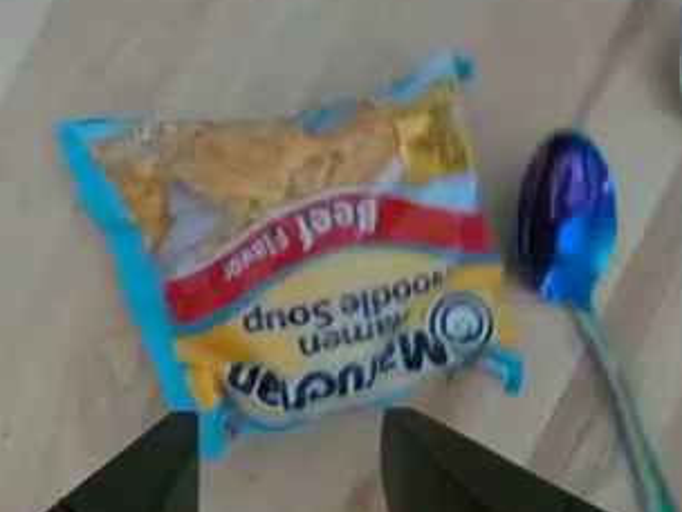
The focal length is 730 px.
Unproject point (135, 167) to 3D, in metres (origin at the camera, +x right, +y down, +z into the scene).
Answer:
(-0.064, -0.028, 0.220)

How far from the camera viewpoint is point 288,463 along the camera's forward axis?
0.263 m

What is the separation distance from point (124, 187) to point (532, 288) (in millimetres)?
158

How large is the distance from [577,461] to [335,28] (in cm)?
18.9

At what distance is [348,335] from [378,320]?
1.0 centimetres

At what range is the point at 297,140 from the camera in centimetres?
22.2

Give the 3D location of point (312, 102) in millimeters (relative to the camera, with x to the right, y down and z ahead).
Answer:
(-11, -55, 268)

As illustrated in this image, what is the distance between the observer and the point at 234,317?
0.219m

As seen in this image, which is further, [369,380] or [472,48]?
[472,48]

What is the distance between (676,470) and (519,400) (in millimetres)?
73

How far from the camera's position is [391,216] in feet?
0.740

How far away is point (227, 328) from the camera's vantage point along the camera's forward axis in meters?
0.220

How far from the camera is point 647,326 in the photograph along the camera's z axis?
0.304m

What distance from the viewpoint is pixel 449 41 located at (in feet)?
0.930

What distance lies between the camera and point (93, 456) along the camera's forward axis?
243 millimetres

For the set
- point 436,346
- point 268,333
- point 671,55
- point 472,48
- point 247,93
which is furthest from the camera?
point 671,55

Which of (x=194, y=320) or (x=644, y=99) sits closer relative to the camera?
(x=194, y=320)

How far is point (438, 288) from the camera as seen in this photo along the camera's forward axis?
0.770 feet

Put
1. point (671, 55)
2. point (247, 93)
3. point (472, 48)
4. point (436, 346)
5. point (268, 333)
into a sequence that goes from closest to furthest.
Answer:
point (268, 333) < point (436, 346) < point (247, 93) < point (472, 48) < point (671, 55)

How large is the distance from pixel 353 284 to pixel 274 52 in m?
0.097

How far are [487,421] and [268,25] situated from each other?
0.167m

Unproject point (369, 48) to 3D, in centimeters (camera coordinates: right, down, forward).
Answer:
(0.9, -7.5, 27.4)

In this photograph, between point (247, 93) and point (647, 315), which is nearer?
point (247, 93)
